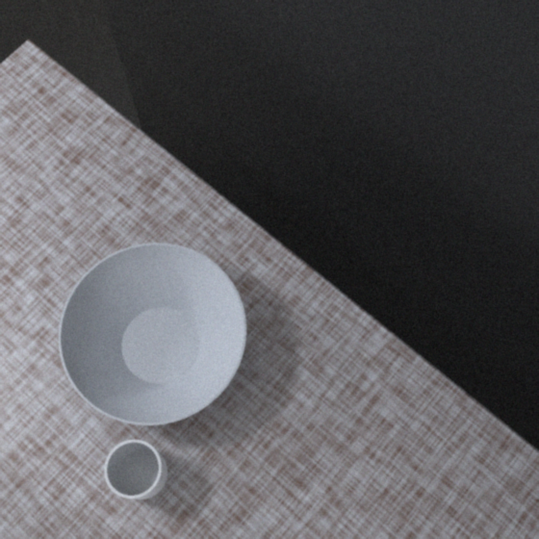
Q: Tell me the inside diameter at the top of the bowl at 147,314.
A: About 14 cm
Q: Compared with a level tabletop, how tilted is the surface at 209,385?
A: About 52°
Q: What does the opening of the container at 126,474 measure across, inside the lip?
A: About 4 cm
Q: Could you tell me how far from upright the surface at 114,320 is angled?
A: About 44°
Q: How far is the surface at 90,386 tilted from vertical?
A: About 36°
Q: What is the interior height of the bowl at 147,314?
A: About 5 cm
